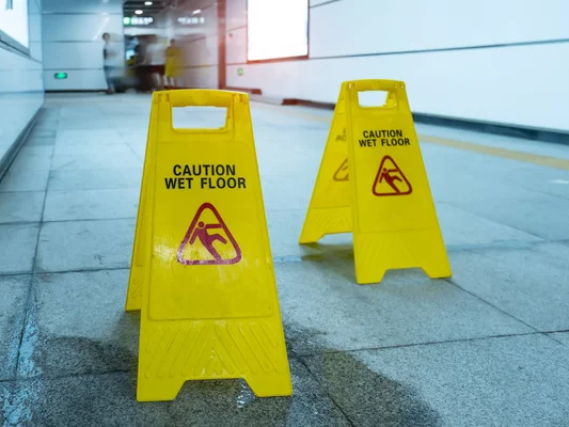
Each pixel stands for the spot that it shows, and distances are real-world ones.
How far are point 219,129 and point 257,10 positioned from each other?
17785 mm

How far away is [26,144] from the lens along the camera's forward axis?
8.09 m

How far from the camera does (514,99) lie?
838 cm

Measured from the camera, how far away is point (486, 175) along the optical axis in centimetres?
583

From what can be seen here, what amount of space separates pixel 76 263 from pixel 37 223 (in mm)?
1000

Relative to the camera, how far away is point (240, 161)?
6.86 feet

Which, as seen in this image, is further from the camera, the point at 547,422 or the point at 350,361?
the point at 350,361

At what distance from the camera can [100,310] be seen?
8.57 ft

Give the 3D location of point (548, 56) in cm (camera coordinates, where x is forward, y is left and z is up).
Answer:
(779, -303, 181)

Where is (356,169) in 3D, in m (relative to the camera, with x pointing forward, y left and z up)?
(3.07, -0.33, 0.20)

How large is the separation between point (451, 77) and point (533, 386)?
8133mm

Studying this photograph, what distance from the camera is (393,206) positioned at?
309 cm

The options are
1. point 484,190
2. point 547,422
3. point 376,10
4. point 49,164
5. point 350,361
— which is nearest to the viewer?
point 547,422

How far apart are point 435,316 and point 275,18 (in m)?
15.7

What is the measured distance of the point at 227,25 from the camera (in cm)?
2163

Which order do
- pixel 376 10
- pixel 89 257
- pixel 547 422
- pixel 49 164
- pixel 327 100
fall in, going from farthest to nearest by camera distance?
1. pixel 327 100
2. pixel 376 10
3. pixel 49 164
4. pixel 89 257
5. pixel 547 422

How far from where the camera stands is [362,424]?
1.79 metres

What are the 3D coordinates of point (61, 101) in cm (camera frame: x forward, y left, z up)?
(1731, 577, 288)

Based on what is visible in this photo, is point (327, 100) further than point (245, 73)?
No

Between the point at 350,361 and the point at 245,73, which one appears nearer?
the point at 350,361

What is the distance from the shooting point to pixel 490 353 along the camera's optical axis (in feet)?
7.39

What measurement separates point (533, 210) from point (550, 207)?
0.54ft

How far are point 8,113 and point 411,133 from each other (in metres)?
4.51
